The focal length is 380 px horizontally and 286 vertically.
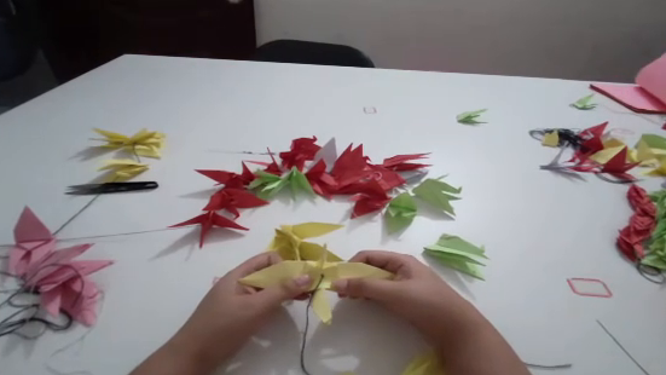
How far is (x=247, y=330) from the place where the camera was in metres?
0.295

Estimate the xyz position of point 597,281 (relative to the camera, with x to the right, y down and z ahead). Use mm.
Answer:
(274, 128, 396)

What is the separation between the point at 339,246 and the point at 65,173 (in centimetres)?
39.5

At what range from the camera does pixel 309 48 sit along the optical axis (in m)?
1.386

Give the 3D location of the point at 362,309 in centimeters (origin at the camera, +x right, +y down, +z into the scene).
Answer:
(2.7, 14.4, 34.7)

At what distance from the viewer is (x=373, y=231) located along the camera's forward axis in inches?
17.65

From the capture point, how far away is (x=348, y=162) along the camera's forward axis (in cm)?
53.5

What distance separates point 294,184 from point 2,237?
1.061ft

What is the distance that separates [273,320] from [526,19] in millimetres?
2092

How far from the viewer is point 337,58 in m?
1.310

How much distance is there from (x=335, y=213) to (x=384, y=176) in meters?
0.103

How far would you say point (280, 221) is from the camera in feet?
1.506

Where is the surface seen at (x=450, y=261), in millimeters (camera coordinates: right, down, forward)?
(124, 103, 406)

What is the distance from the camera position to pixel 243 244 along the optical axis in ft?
1.382

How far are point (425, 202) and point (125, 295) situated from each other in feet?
1.158

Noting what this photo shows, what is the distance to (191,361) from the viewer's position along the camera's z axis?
0.884ft

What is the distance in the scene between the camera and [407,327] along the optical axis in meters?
0.332
